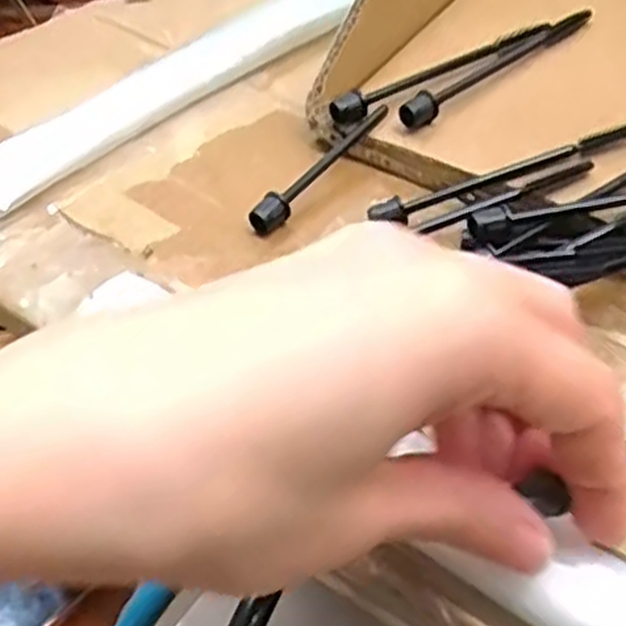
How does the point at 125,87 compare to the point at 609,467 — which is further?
the point at 125,87

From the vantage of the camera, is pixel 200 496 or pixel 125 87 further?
pixel 125 87

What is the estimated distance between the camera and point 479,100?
0.326 metres

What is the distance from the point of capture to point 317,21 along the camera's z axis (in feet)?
1.296

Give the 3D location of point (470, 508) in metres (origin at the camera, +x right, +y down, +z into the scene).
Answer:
(0.031, 0.039, 0.169)

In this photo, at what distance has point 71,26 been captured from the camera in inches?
16.31

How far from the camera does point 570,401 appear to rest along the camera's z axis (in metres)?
0.157

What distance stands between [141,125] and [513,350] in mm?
228

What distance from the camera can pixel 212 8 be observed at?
0.411 metres

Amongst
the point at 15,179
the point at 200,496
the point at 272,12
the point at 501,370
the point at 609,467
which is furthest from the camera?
the point at 272,12

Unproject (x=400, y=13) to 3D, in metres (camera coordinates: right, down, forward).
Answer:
(0.036, -0.122, 0.352)

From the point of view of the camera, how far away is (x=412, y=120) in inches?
12.33

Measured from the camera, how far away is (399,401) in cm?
13.5

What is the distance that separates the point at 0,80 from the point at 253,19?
0.115 metres

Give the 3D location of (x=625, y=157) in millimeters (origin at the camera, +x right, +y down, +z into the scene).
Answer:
(105, -53, 293)

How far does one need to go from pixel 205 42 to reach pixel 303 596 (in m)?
0.236

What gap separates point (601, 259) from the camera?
256 millimetres

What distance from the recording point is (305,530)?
136mm

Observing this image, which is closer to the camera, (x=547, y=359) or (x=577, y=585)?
(x=547, y=359)

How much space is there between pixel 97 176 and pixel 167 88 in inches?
2.18

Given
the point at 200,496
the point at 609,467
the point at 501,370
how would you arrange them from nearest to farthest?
1. the point at 200,496
2. the point at 501,370
3. the point at 609,467

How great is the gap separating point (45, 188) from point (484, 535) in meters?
0.209

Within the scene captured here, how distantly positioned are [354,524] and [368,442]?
0.018m
